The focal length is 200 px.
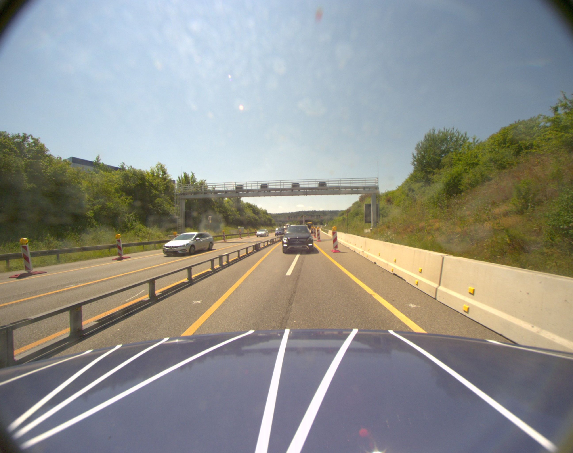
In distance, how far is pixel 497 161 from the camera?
15.1 m

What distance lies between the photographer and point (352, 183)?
2561 centimetres

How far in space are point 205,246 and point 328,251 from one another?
9.04 metres

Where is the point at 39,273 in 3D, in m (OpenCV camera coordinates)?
(-11.53, 2.07, 9.33)

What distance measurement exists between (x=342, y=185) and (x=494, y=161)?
538 inches

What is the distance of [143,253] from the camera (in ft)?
53.6

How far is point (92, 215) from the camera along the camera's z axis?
1915 centimetres

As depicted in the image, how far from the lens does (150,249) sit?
18.4 m

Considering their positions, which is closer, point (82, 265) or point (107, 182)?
point (82, 265)

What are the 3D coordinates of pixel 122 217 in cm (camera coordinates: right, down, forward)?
(-1845, -121, 2249)

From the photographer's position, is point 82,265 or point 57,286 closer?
point 57,286

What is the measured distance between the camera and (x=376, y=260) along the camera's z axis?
8.00 metres

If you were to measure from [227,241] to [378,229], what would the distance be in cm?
1915

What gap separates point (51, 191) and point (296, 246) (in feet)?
70.1

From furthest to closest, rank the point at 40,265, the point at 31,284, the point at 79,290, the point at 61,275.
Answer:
the point at 40,265
the point at 61,275
the point at 31,284
the point at 79,290

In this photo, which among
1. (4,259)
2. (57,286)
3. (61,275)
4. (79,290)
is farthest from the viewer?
(4,259)

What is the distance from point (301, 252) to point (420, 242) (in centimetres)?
686

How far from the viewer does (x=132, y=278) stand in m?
7.65

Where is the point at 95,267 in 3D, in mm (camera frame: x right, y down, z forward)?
(-9980, 1986, 10470)

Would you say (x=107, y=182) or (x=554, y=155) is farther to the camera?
(x=107, y=182)

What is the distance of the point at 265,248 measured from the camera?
664 inches

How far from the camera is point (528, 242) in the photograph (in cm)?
678

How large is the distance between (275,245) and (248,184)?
38.3 feet
